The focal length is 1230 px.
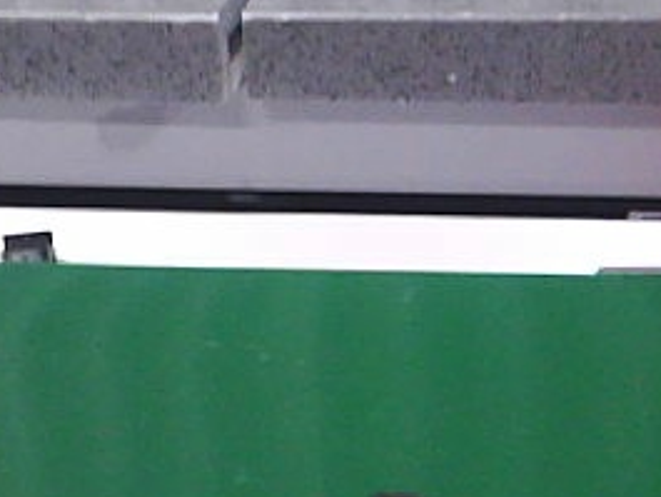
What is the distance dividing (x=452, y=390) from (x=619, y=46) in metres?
0.23

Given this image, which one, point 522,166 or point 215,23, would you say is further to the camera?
point 522,166

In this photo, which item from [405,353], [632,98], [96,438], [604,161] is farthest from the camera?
[604,161]

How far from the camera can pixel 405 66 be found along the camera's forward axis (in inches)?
20.48

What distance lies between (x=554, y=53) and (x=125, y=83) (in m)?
0.18

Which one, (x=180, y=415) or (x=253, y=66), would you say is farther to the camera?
(x=253, y=66)

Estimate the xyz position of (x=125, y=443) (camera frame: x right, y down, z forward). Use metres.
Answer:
(-0.051, 0.049, 0.310)

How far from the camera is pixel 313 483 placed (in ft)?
0.96

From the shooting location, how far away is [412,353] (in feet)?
1.11

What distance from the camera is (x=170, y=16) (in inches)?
20.57

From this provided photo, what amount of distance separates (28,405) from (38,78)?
9.93 inches

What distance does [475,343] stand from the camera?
341mm

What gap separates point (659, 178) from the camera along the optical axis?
0.55m

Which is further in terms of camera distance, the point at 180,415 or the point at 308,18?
the point at 308,18

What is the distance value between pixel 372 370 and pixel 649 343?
0.254ft

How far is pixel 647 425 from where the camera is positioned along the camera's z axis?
30.6 cm

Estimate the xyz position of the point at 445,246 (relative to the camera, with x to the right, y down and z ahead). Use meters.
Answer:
(0.051, -0.001, 0.539)

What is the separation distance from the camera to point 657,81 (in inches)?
20.02

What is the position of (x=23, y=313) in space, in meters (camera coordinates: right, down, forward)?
(-0.091, 0.019, 0.365)

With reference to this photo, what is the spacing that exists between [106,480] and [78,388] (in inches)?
1.64

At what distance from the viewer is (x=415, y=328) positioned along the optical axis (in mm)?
350

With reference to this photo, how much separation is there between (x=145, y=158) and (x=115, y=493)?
30.3cm

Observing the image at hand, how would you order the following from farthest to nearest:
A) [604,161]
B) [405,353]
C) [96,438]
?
1. [604,161]
2. [405,353]
3. [96,438]
